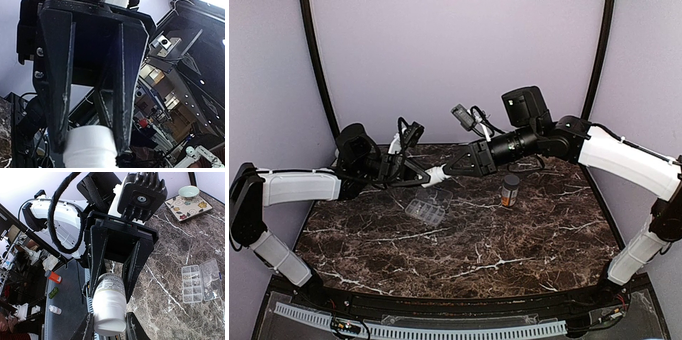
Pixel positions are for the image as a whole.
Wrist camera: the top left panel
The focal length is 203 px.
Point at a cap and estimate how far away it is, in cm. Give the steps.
Location: (90, 143)
Opposite edges: (66, 140), (113, 140)
Size in the image = 113 − 66 = 47 px
Physical size ≈ 2.3 cm
Distance = focal length × physical size ÷ size in the image = 203 × 2.3 ÷ 47 = 9.9 cm
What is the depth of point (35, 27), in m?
0.13
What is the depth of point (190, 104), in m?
5.15
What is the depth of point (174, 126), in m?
4.97
